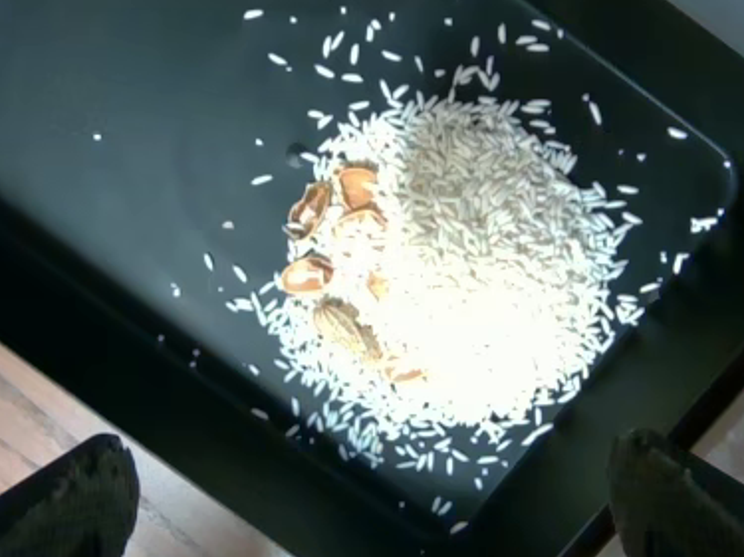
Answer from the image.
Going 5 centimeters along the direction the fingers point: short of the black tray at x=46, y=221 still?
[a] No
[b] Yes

[b] Yes

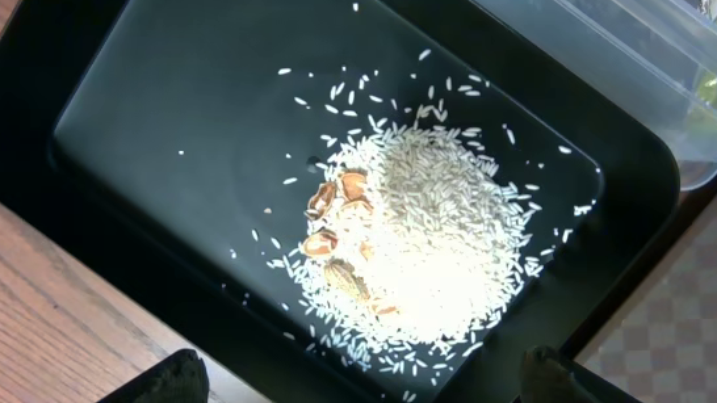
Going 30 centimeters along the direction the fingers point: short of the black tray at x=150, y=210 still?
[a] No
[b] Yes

[a] No

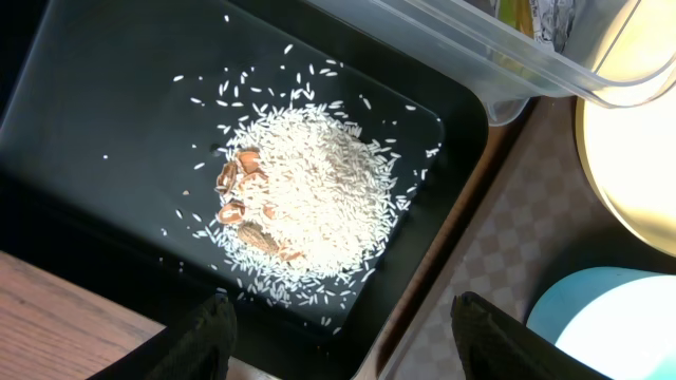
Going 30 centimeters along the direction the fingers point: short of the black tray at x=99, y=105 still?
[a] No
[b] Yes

[a] No

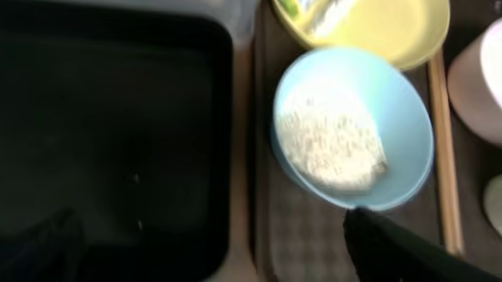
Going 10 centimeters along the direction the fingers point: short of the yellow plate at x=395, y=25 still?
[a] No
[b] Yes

[b] Yes

